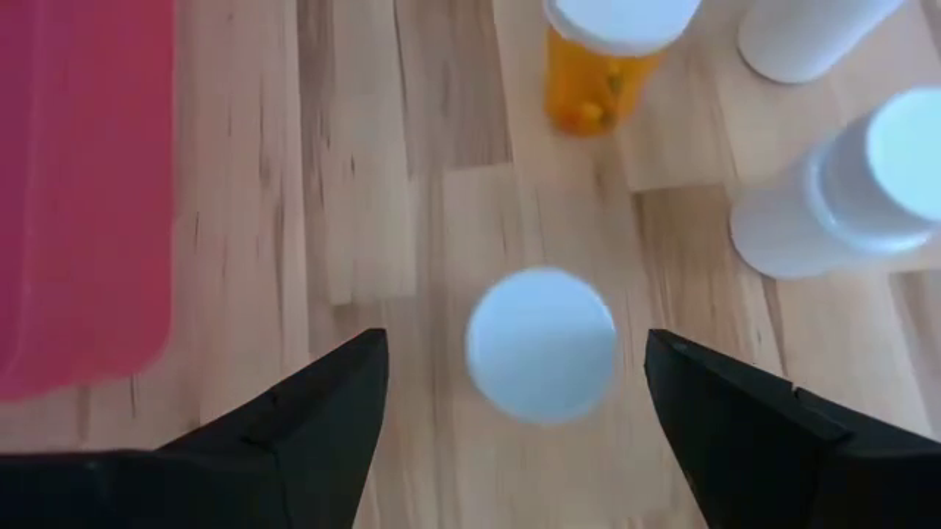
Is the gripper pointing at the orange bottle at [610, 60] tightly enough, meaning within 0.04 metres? No.
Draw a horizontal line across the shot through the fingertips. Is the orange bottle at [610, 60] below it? No.
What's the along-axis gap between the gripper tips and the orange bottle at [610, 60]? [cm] About 5.8 centimetres.
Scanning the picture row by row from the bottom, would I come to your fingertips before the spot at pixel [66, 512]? No.
